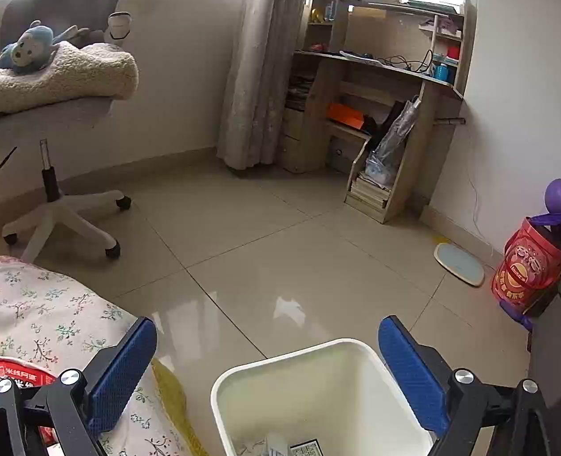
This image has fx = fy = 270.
Question: What's the depth to the surface at 448,137 (inches)? Leave out the unit.
Answer: 44.1

Question: depth from camera for the surface at 65,264
In inches, please. Leave out the unit.
Answer: 26.6

Question: Distance of the surface at 328,378 from the lens (inches)? Leave out the unit.
Answer: 13.7

Question: depth check: the surface at 37,250 beyond the surface at 278,133? Answer yes or no.
Answer: No.

Question: Any idea how far the surface at 65,264 is from the surface at 328,378 (inches)? Leave out the unit.
Answer: 33.0

Question: Q: distance between the surface at 308,64 and the surface at 448,137 (inches)? Leave out the unit.
Answer: 33.1

Question: Work out how far the surface at 214,185 is from the surface at 37,250. In inches, please. Leave out the unit.
Answer: 33.3

